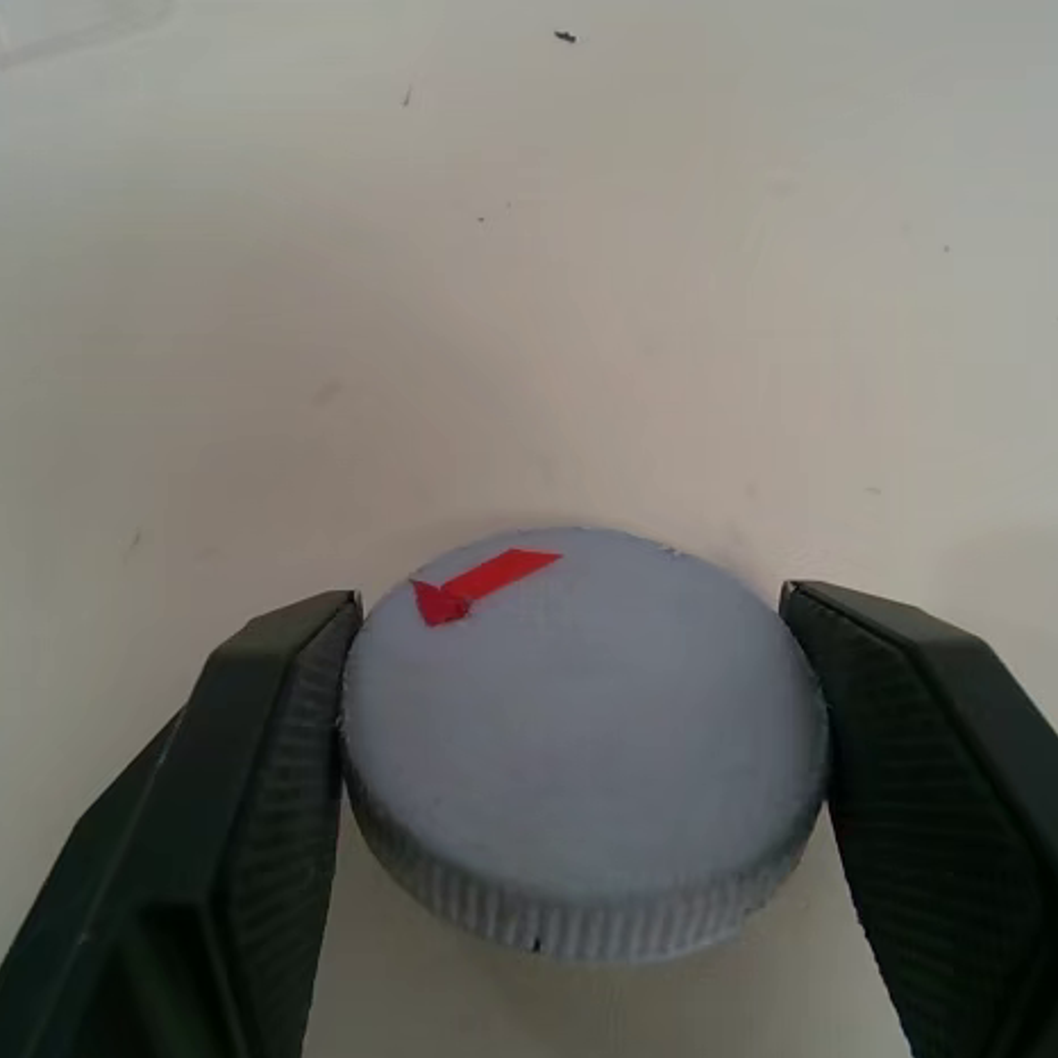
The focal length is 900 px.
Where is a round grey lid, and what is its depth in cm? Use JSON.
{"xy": [584, 732], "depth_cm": 8.2}
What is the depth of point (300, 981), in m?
0.071
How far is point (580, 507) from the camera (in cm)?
12.3
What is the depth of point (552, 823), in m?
0.076
